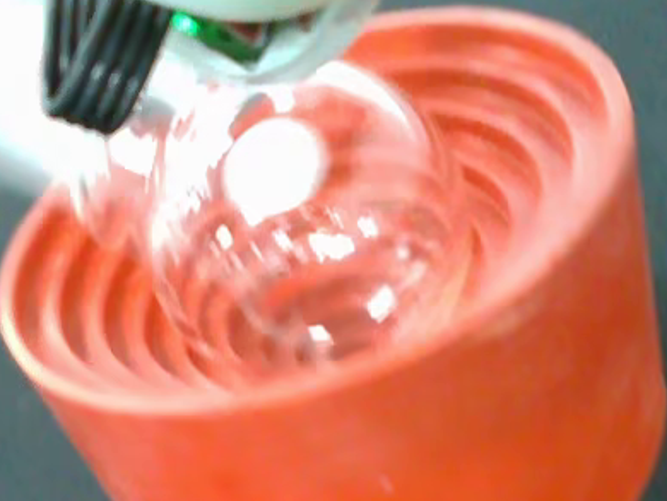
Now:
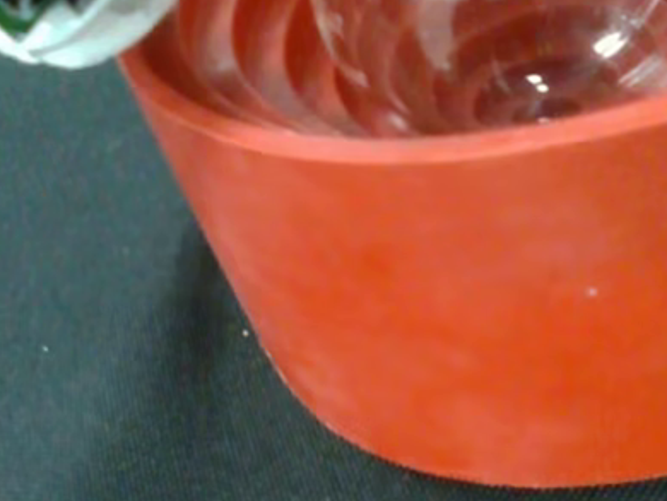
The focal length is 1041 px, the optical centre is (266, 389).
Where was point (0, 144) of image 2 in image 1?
out of view
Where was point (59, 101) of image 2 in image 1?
out of view
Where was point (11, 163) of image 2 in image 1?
out of view
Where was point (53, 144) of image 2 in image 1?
out of view
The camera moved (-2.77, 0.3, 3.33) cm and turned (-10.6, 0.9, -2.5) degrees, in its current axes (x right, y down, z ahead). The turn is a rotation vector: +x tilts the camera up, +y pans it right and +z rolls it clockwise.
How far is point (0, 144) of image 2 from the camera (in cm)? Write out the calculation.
Match in image 1: out of view, so can't triangulate
Depth: about 19.8 cm
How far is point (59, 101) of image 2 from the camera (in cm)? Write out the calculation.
Match in image 1: out of view, so can't triangulate
Depth: about 20.1 cm
